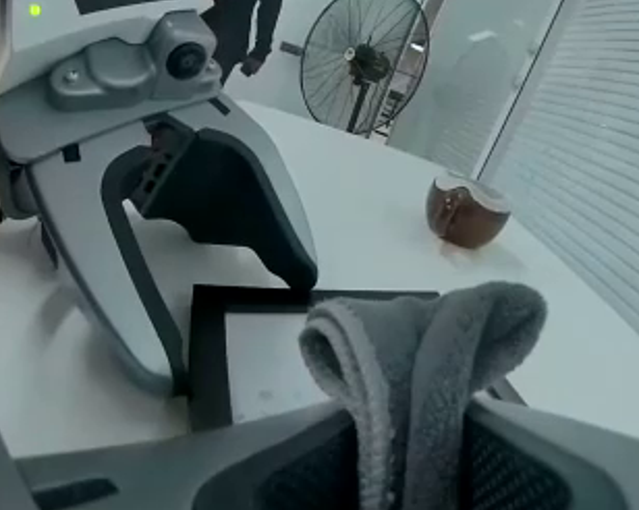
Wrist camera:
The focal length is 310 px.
Ranking the pedestal fan @ [357, 52] and the spot at pixel [538, 110] by depth, the farther comes out as the pedestal fan @ [357, 52].
The range from the camera to the spot at pixel [617, 332] is 24 cm.
Looking through the camera, the spot at pixel [335, 353] is about 10 cm away.
The distance from the camera to the spot at pixel [359, 104] is 151 cm.
Checking the spot at pixel [548, 272] against the spot at pixel [198, 278], the one with less depth is the spot at pixel [198, 278].
The spot at pixel [445, 504] is at a depth of 6 cm.
The estimated distance from the spot at pixel [538, 110] to the pedestal fan @ [357, 52] is 108 cm.
